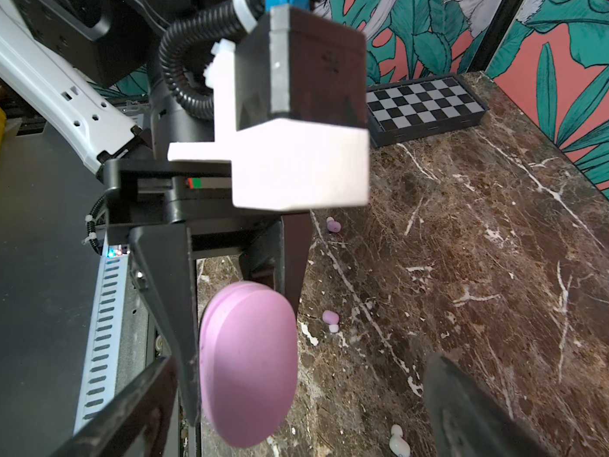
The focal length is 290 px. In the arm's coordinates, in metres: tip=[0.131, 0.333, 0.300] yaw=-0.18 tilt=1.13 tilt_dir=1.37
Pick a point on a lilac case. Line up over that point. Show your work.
Lilac case: at (247, 364)
Going straight down, the gripper lands at: (291, 392)
Offset right in the image ≈ -0.018 m
Offset up in the image ≈ 0.007 m
Image right, in the arm's axes = (cos(yaw), sin(yaw)) = (cos(-0.18), sin(-0.18)) = (0.984, -0.179)
Image up, in the arm's axes = (-sin(yaw), cos(yaw)) = (0.179, 0.984)
Move = offset right × image right + offset up × image up = -0.018 × (0.984, -0.179) + 0.007 × (0.179, 0.984) = (-0.016, 0.010) m
New position = tip + move = (0.131, 0.333) + (-0.016, 0.010) = (0.115, 0.343) m
Length of the move = √((-0.016)² + 0.010²) = 0.019 m
Already lined up (within 0.02 m)? 0.019 < 0.02, so yes
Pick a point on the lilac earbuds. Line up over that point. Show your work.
Lilac earbuds: at (330, 319)
Going straight down, the gripper lands at: (291, 392)
Offset right in the image ≈ 0.056 m
Offset up in the image ≈ 0.106 m
Image right, in the arm's axes = (cos(yaw), sin(yaw)) = (cos(-0.18), sin(-0.18)) = (0.984, -0.179)
Image up, in the arm's axes = (-sin(yaw), cos(yaw)) = (0.179, 0.984)
Move = offset right × image right + offset up × image up = 0.056 × (0.984, -0.179) + 0.106 × (0.179, 0.984) = (0.074, 0.094) m
New position = tip + move = (0.131, 0.333) + (0.074, 0.094) = (0.205, 0.427) m
Length of the move = √(0.074² + 0.094²) = 0.120 m
Already lined up (within 0.02 m)? 0.120 ≥ 0.02, so no
